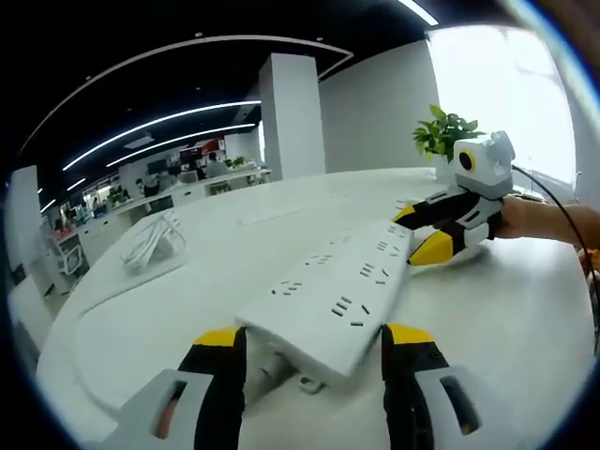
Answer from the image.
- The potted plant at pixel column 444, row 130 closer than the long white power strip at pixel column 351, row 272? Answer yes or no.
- No.
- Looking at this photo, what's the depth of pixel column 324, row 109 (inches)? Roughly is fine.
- About 132 inches.
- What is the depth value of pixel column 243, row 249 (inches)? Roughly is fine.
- About 11 inches.
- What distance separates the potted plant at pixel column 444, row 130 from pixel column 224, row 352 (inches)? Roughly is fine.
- About 39 inches.
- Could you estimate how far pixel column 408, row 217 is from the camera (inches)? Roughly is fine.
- About 9 inches.
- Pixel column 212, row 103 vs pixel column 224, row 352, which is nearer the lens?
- Pixel column 224, row 352.
